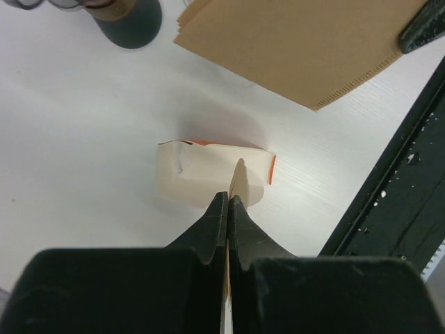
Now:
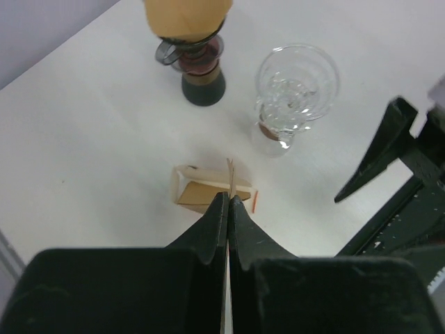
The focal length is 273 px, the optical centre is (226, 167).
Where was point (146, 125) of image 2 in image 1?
[80, 97]
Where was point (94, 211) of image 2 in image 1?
[67, 222]
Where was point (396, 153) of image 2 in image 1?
moved
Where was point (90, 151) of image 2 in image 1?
[27, 153]
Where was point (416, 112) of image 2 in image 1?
moved
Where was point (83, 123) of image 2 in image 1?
[2, 121]
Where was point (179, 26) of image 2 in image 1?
out of view
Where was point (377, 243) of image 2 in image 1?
[413, 157]
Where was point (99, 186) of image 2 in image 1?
[58, 191]
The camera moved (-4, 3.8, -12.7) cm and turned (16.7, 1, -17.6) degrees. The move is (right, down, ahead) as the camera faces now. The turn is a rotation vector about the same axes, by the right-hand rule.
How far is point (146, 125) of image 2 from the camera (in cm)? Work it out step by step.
In image 1: (80, 97)
Lens distortion: small
Corrected for the turn = (80, 97) rotated by (-16.7, -1, 17.6) degrees = (97, 137)
Parallax in x = 97 - 146 = -49 px
Pixels from centre = 97 - 226 = -129 px
Depth = (focal length * move right - pixels from centre * move ahead) / parallax = (273 * (-4) - (-129) * (-12.7)) / (-49) = (-1092 - 1638.3) / (-49) = -2730.3 / (-49) = 55.7 cm
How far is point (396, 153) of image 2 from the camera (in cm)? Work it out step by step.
In image 1: it moved, so can't triangulate
Depth ≈ 24.7 cm
